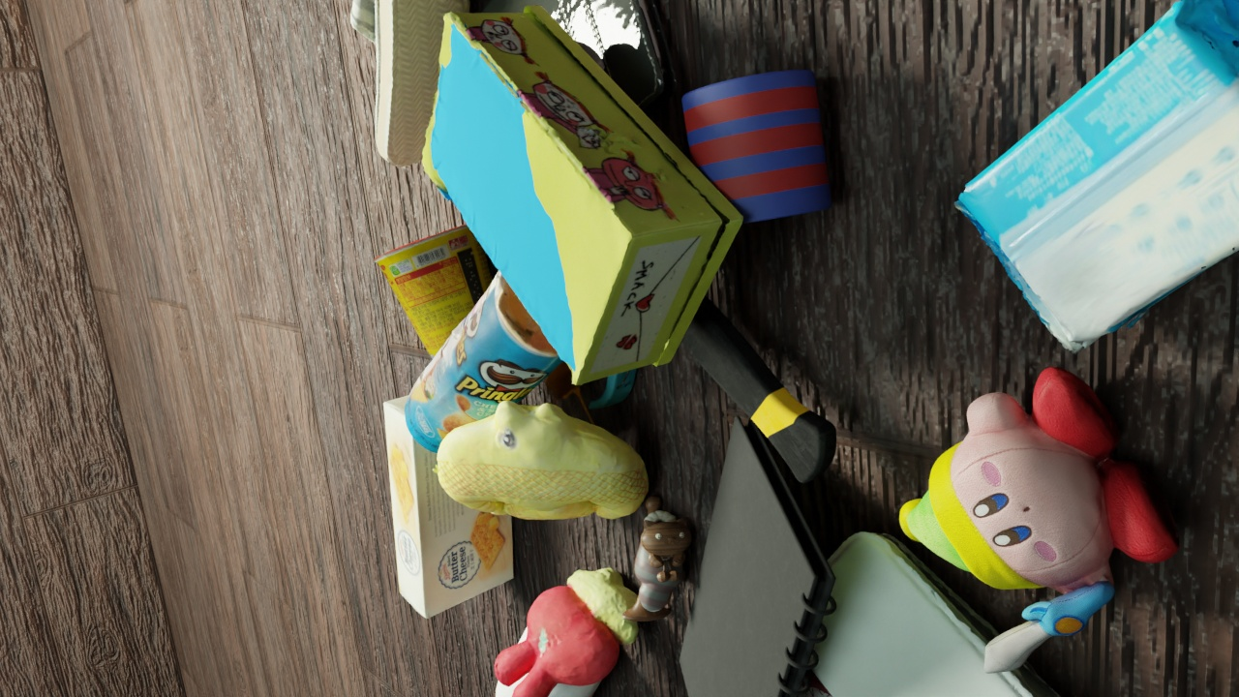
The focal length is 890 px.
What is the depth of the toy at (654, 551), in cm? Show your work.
Endpoints: (656, 495), (634, 621)
True size ~ 9.9 cm
Apparent size = sqrt((656 - 634)**2 + (621 - 495)**2) = 128 px
Distance from the camera = focal length * true size / apparent size = 890 * 9.9 / 128 = 68.8 cm
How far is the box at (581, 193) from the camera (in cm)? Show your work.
Endpoints: (444, 16), (679, 346)
True size ~ 24.6 cm
Apparent size = sqrt((679 - 444)**2 + (346 - 16)**2) = 405 px
Distance from the camera = focal length * true size / apparent size = 890 * 24.6 / 405 = 54.1 cm
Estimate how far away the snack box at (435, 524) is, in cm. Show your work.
Endpoints: (405, 397), (425, 617)
True size ~ 21.1 cm
Apparent size = sqrt((425 - 405)**2 + (617 - 397)**2) = 221 px
Distance from the camera = focal length * true size / apparent size = 890 * 21.1 / 221 = 85.0 cm
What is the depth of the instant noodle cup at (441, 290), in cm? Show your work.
Endpoints: (381, 255), (436, 352)
True size ~ 10.0 cm
Apparent size = sqrt((436 - 381)**2 + (352 - 255)**2) = 112 px
Distance from the camera = focal length * true size / apparent size = 890 * 10.0 / 112 = 79.5 cm
